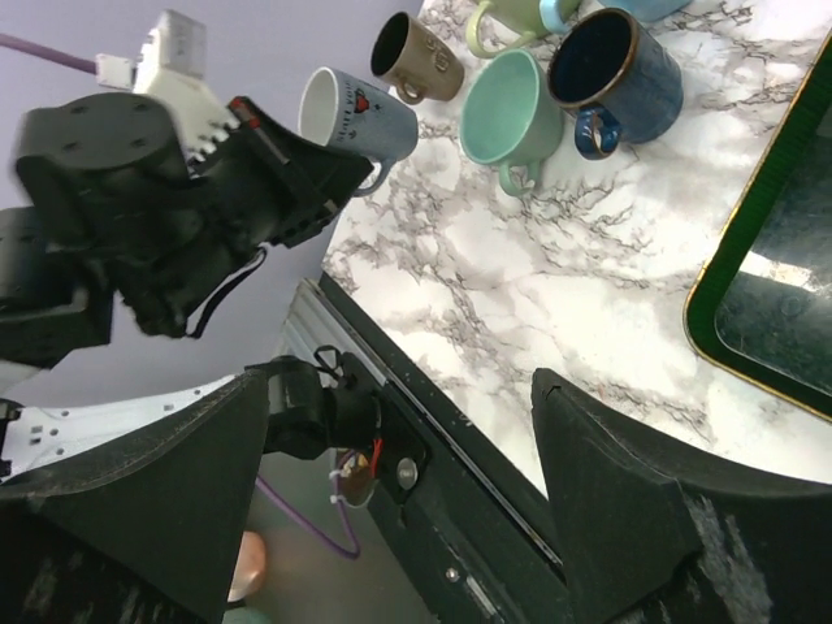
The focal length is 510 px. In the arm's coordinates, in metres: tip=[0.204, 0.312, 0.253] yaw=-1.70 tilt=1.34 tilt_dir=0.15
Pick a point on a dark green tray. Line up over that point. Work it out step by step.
Dark green tray: at (813, 100)
Spot straight below the gripper: (726, 434)
Offset right in the image ≈ 0.084 m
Offset up in the image ≈ 0.173 m
Image right, in the arm's axes = (cos(yaw), sin(yaw)) = (cos(-1.70), sin(-1.70)) = (-0.129, -0.992)
Image up, in the arm's axes = (-sin(yaw), cos(yaw)) = (0.992, -0.129)
Move = offset right × image right + offset up × image up = 0.084 × (-0.129, -0.992) + 0.173 × (0.992, -0.129) = (0.161, -0.106) m
New position = tip + move = (0.204, 0.312) + (0.161, -0.106) = (0.365, 0.206) m
Distance to move = √(0.161² + (-0.106)²) = 0.193 m
Lined up to begin with (within 0.02 m)? 0.193 ≥ 0.02, so no
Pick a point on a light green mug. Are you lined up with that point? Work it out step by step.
Light green mug: at (524, 22)
Spot straight below the gripper: (726, 434)
Offset right in the image ≈ -0.074 m
Offset up in the image ≈ 0.348 m
Image right, in the arm's axes = (cos(yaw), sin(yaw)) = (cos(-1.70), sin(-1.70)) = (-0.129, -0.992)
Image up, in the arm's axes = (-sin(yaw), cos(yaw)) = (0.992, -0.129)
Move = offset right × image right + offset up × image up = -0.074 × (-0.129, -0.992) + 0.348 × (0.992, -0.129) = (0.355, 0.029) m
New position = tip + move = (0.204, 0.312) + (0.355, 0.029) = (0.559, 0.341) m
Distance to move = √(0.355² + 0.029²) = 0.356 m
Lined up (within 0.02 m)? 0.356 ≥ 0.02, so no
